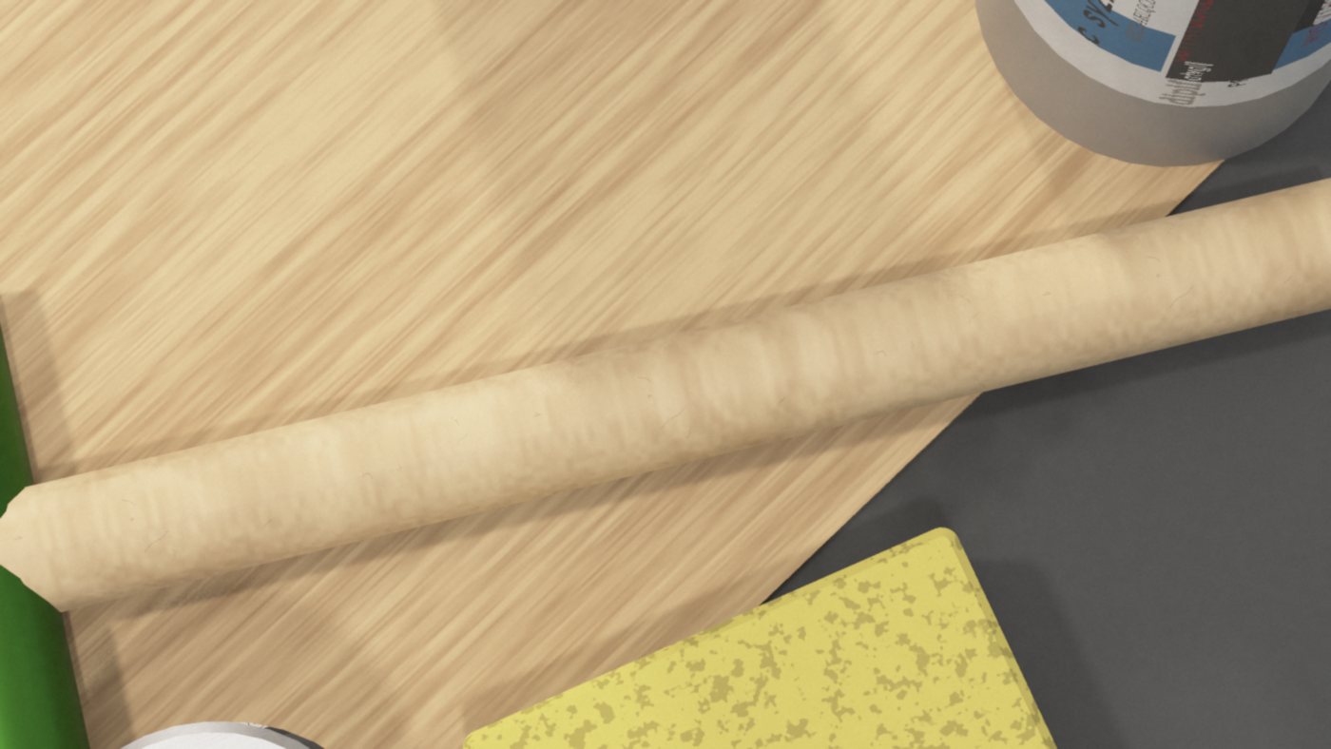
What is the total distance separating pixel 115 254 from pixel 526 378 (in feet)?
0.293

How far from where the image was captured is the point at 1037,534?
72.3 cm

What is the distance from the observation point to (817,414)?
0.707m

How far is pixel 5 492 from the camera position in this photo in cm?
69.9

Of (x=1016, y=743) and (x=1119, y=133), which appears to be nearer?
(x=1016, y=743)

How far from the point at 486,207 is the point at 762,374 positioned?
7.1cm

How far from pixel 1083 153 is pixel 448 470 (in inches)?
5.63

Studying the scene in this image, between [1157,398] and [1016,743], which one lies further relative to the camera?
[1157,398]

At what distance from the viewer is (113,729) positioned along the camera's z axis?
0.712 m

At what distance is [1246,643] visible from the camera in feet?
2.358

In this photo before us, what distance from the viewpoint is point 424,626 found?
2.352ft

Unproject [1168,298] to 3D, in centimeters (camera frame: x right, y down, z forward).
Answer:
(9.5, -1.4, 70.8)

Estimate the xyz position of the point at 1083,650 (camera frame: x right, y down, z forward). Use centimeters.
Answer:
(8.0, 5.3, 71.8)

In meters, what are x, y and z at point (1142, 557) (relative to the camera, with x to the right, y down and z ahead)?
(0.092, 0.035, 0.722)

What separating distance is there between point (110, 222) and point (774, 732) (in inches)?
6.64

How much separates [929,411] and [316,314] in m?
0.121

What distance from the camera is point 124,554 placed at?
2.284 ft

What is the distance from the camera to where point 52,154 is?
0.738 meters

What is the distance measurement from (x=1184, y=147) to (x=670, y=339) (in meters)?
0.107

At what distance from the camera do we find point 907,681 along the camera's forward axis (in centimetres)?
68.2
